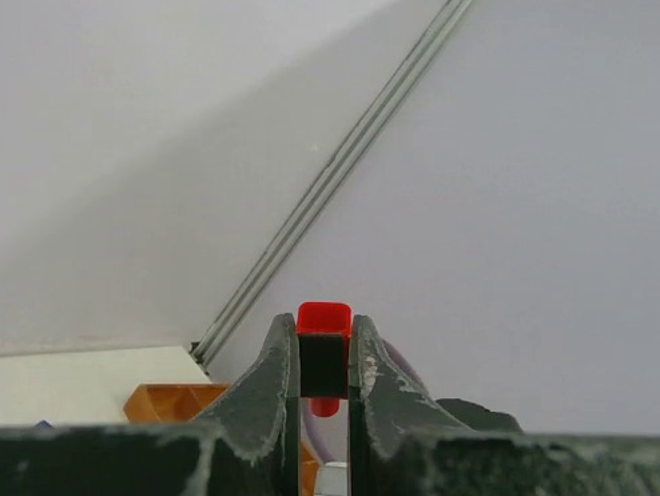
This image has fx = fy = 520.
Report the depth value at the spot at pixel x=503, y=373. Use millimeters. The distance from the camera to the spot at pixel x=503, y=373 is 787 mm.
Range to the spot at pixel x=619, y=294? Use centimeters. From where the picture was taken, the spot at pixel x=619, y=294 is about 73 cm away.
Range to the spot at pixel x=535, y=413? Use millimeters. The depth of the spot at pixel x=535, y=413 is 763 mm.
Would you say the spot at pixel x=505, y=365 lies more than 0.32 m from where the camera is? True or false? true
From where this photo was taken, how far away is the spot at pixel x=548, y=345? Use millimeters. The range from the camera to the spot at pixel x=548, y=345 is 764 mm.
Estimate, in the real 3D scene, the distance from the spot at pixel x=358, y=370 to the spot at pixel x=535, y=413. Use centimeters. From the spot at pixel x=358, y=370 to the spot at pixel x=535, y=413 it is 76 cm.
